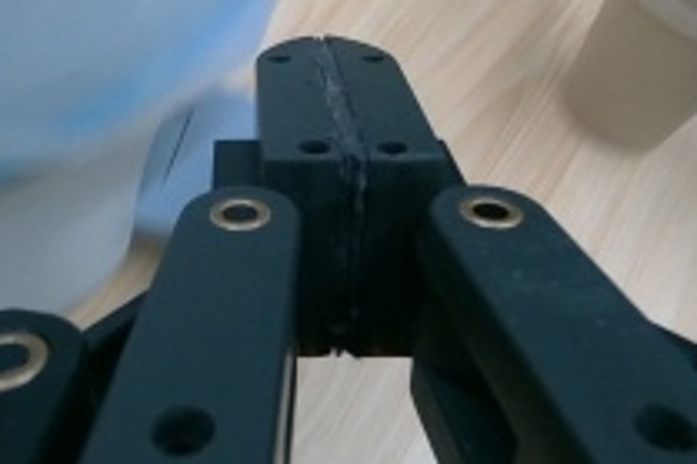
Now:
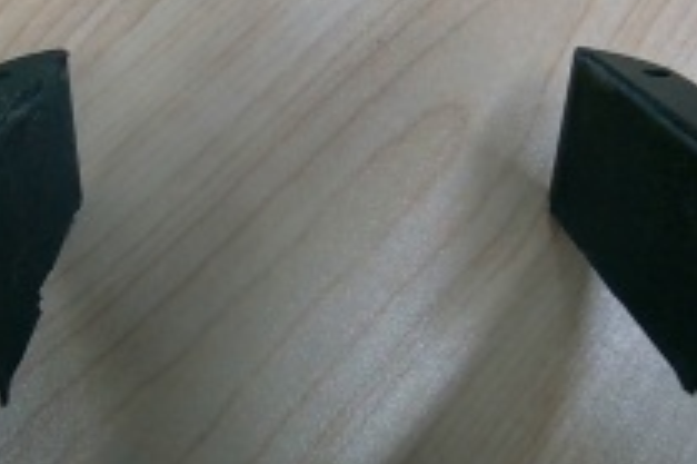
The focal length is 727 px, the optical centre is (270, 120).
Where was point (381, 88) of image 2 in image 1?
hidden
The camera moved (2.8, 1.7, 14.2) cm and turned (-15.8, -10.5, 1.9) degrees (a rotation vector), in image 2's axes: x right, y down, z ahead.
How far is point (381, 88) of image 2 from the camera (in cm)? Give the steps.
Same point in image 1: hidden, so can't triangulate
Depth ≈ 11.4 cm
